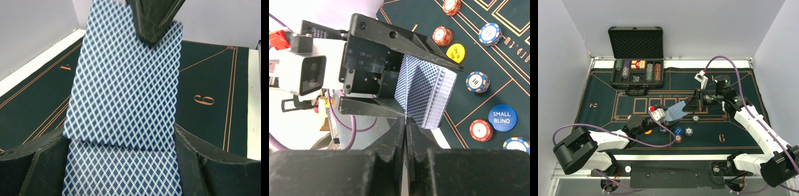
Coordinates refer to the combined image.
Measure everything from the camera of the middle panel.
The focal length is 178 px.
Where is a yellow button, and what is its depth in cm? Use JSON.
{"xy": [455, 53], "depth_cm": 40.2}
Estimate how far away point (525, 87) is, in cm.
29.8
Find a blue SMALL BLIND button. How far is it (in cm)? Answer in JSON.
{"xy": [502, 117], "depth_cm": 31.7}
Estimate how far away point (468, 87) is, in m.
0.35
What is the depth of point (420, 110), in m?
0.18
